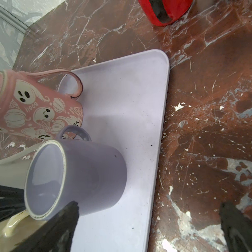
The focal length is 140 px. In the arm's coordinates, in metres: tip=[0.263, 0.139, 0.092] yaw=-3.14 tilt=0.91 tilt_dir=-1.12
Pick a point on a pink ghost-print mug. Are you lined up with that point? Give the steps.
Pink ghost-print mug: pixel (31, 104)
Spot straight below the gripper: (180, 195)
Error right in the image ≈ -0.183 m
Error up in the image ≈ 0.112 m
Image right, in the arm's axes = (cos(yaw), sin(yaw)) = (cos(-3.14), sin(-3.14)) = (-1.000, -0.002)
Image up, in the arm's axes = (-sin(yaw), cos(yaw)) = (0.002, -1.000)
Move = error right · image right + error up · image up = -0.183 · (-1.000, -0.002) + 0.112 · (0.002, -1.000) = (0.183, -0.112) m
New position = tip + move = (0.263, 0.139) + (0.183, -0.112) = (0.446, 0.027) m
Length of the move = √(0.183² + (-0.112)²) = 0.215 m
Lined up (within 0.02 m)? 0.215 ≥ 0.02, so no
